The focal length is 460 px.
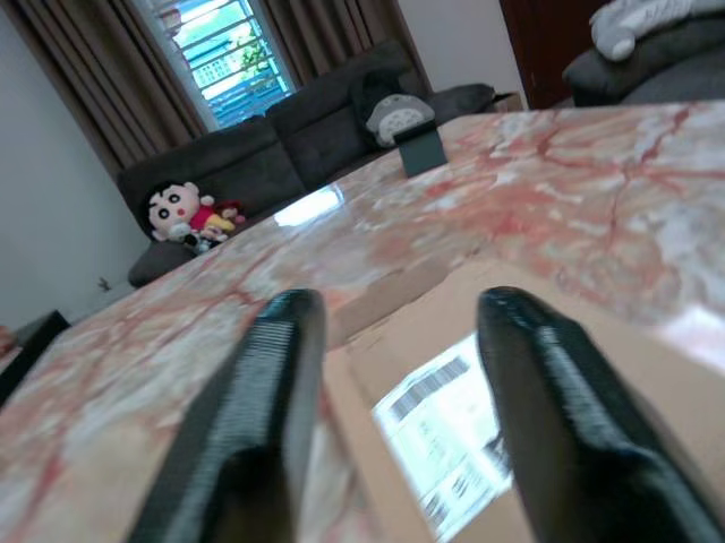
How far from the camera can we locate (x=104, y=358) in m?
0.577

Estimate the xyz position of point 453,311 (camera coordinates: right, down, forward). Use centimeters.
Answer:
(5.9, 2.7, 30.5)

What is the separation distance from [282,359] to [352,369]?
0.250 m

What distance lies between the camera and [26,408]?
0.546 metres

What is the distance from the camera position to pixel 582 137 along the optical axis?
516mm

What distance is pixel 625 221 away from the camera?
0.336m

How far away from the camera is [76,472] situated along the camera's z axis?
367 mm

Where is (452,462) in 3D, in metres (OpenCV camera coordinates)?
(0.041, 0.088, 0.210)

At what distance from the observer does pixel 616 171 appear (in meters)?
0.411

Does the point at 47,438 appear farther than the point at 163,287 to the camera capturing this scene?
No

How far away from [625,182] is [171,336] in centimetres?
50.0

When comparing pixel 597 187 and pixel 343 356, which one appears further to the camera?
pixel 597 187

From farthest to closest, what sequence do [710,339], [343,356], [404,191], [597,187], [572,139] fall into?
[404,191] > [572,139] > [597,187] > [343,356] > [710,339]

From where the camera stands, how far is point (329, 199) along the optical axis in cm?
75.9

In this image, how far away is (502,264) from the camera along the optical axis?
324 millimetres

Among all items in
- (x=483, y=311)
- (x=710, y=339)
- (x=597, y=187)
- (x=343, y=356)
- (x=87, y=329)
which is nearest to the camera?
(x=483, y=311)

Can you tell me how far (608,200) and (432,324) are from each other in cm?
19.3

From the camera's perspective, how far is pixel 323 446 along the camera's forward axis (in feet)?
0.883

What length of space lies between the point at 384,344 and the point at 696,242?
20.9 centimetres

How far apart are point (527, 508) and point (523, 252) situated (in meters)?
0.305

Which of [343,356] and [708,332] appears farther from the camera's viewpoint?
[343,356]

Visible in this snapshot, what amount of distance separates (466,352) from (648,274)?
0.409 ft

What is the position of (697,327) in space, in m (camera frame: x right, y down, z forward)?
(0.169, 0.029, 0.230)
